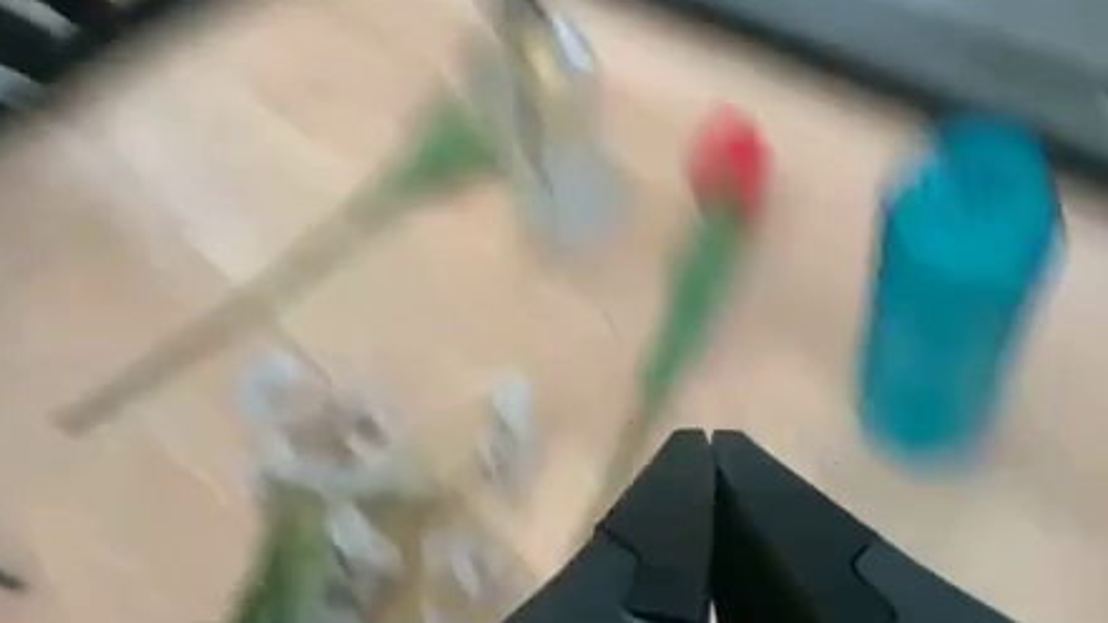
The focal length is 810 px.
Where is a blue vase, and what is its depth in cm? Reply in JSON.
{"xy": [971, 217], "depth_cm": 23.2}
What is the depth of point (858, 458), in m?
0.324
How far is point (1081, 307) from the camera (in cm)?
34.7
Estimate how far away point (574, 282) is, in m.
0.394
